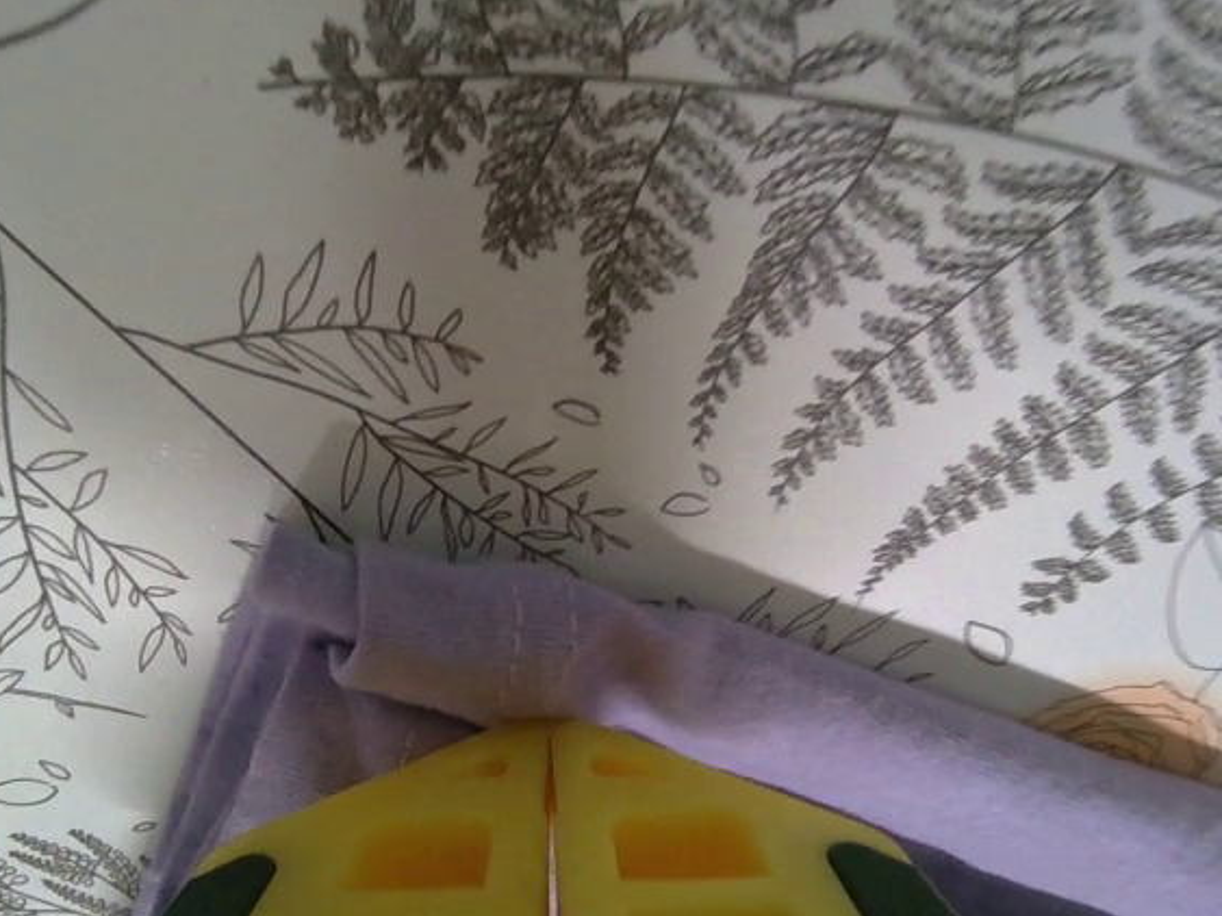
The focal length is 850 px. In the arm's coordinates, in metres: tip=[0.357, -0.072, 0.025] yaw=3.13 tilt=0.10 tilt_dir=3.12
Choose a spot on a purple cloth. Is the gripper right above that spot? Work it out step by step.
Purple cloth: pixel (370, 658)
Spot straight below the gripper: (540, 688)
Offset right in the picture ~ -0.018 m
Offset up in the picture ~ 0.016 m
Picture right, in the arm's axes = (cos(yaw), sin(yaw)) = (cos(3.13), sin(3.13)) = (-1.000, 0.012)
Picture up, in the arm's axes = (-sin(yaw), cos(yaw)) = (-0.012, -1.000)
Move = offset right * picture right + offset up * picture up = -0.018 * (-1.000, 0.012) + 0.016 * (-0.012, -1.000) = (0.018, -0.016) m
Goal = tip + move = (0.357, -0.072) + (0.018, -0.016) = (0.375, -0.088) m
Length of the move = sqrt(0.018**2 + (-0.016)**2) = 0.024 m
Lined up (within 0.02 m)? 0.024 >= 0.02, so no
